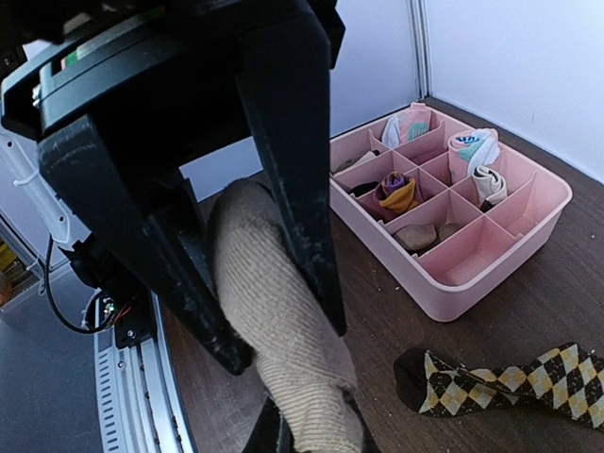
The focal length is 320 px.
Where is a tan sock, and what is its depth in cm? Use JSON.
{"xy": [305, 365], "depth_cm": 6.9}
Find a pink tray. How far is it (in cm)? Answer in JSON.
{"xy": [477, 255], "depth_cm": 35.9}
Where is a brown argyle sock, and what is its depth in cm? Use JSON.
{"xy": [564, 377], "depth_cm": 21.4}
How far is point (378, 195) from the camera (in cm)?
37.8
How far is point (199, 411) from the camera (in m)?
0.301
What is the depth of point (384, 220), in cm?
40.1
